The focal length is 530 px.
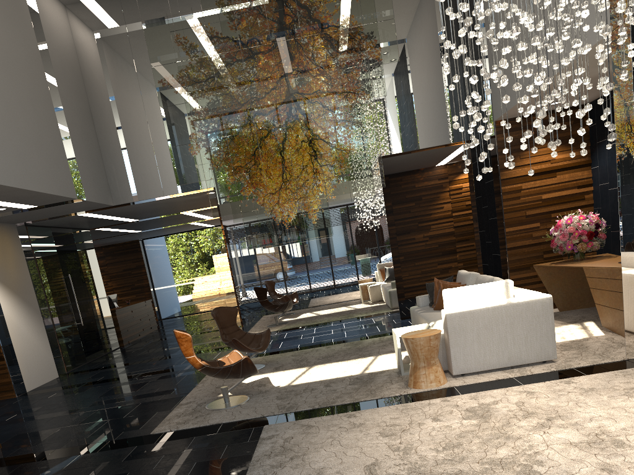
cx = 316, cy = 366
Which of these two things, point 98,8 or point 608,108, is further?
point 98,8

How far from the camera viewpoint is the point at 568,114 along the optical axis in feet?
11.8

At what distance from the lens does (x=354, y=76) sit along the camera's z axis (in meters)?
7.85

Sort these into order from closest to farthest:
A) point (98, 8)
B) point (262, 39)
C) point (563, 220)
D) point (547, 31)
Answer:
point (547, 31) < point (563, 220) < point (262, 39) < point (98, 8)

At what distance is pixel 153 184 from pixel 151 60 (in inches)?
75.1

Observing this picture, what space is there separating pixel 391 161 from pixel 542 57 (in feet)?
22.4

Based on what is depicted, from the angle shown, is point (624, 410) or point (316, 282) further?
point (316, 282)

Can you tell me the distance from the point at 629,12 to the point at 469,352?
10.1 feet

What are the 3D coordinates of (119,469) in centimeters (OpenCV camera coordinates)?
(-164, 87, 444)

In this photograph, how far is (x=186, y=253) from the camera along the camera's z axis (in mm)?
18361

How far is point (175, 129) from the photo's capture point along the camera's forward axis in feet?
26.5

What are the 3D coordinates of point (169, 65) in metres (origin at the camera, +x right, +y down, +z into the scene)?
(-2.18, -4.43, 7.88)

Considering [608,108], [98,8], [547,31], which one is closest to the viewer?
[547,31]

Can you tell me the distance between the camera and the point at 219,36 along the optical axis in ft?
25.5

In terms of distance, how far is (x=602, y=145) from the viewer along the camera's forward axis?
23.8 ft

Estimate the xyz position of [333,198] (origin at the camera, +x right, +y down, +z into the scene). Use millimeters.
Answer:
(280, -2860, 9113)

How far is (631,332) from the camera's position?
15.8 ft

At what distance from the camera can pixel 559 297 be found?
7703 millimetres

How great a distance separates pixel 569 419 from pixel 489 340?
156 centimetres

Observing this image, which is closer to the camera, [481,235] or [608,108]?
[608,108]

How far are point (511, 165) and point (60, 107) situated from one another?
23.6 ft

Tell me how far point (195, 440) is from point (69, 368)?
6.68 meters

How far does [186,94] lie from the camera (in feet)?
26.1
